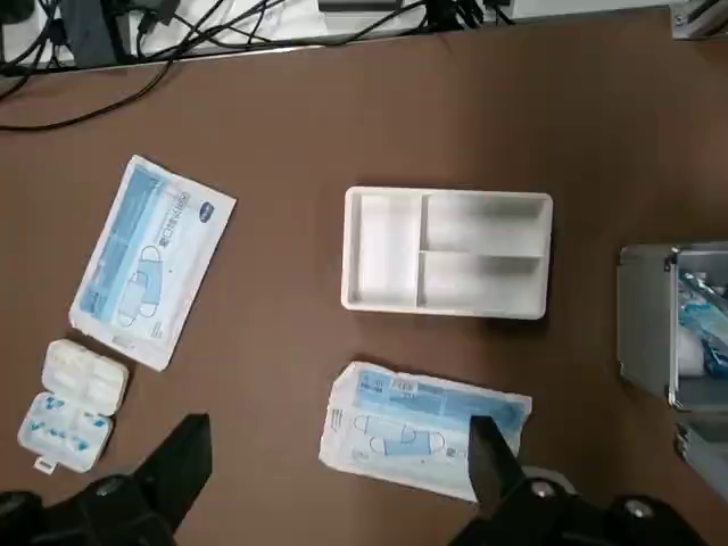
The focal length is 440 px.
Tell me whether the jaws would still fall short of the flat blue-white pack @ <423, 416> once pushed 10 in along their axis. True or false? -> True.
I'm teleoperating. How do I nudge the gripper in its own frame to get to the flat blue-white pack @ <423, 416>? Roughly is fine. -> Right 7 cm / down 17 cm / forward 37 cm.
